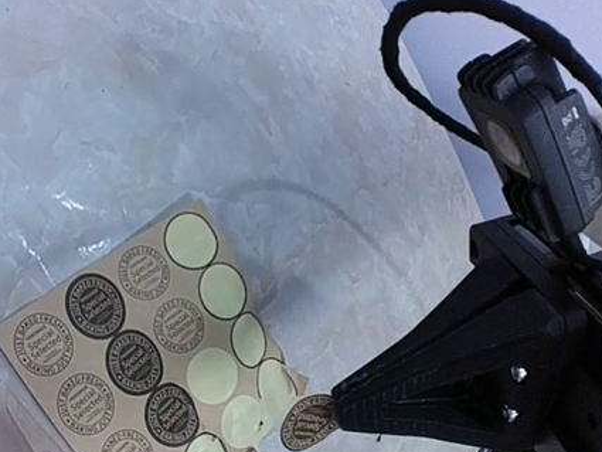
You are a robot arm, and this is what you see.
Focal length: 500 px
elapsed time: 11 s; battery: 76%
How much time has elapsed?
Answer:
11 seconds have elapsed.
Say whether the round brown sticker at (308, 422) is located less than 30 centimeters from the camera that shot this. True or false?
Answer:
true
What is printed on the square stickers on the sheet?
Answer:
The stickers are round, not square, and they read "Just baked fresh" and "Special Selected".
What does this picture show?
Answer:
It shows a black gripper holding a round brown sticker next to a partly used sheet of stickers on a pale marbled surface.
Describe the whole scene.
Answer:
A black gripper reaches in from the right over a pale, marbled surface, holding a round brown sticker at its tip. At the lower left is a brown sheet of round printed stickers, some light and some dark, with several pale circles where stickers have been peeled off. A black cable loops across the top right.
